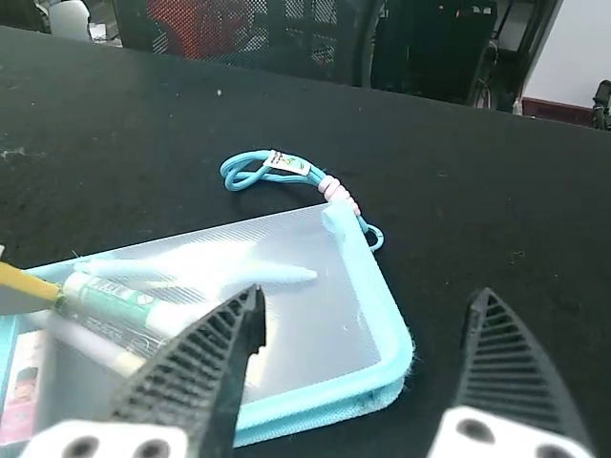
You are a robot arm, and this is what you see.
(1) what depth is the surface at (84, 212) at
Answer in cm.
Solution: Around 33.3 cm.
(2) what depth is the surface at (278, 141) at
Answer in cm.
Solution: Around 38.0 cm.
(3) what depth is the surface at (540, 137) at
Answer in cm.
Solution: Around 37.3 cm.
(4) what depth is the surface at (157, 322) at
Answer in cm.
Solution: Around 26.0 cm.
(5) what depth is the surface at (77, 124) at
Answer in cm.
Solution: Around 40.2 cm.
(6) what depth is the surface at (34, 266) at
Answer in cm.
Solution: Around 30.2 cm.
